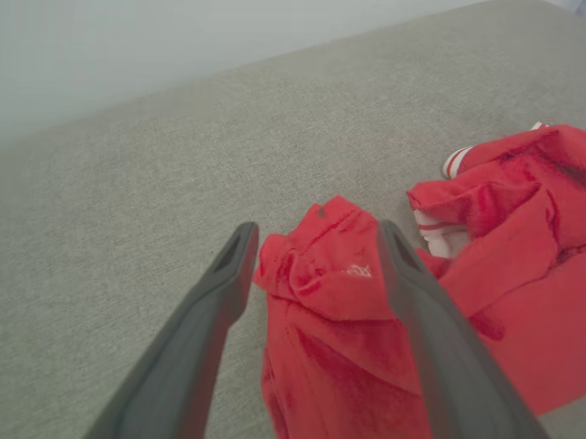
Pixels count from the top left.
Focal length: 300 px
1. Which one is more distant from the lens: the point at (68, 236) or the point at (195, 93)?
The point at (195, 93) is further.
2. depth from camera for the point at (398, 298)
Looks like 80 millimetres.
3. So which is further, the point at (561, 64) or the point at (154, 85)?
The point at (154, 85) is further.
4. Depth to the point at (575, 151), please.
Approximately 146 millimetres.
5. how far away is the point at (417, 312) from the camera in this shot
The point at (417, 312) sits about 69 millimetres away.
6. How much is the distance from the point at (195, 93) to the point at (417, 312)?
Best guess: 322 millimetres.
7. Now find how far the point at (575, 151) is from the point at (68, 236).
Approximately 336 millimetres.
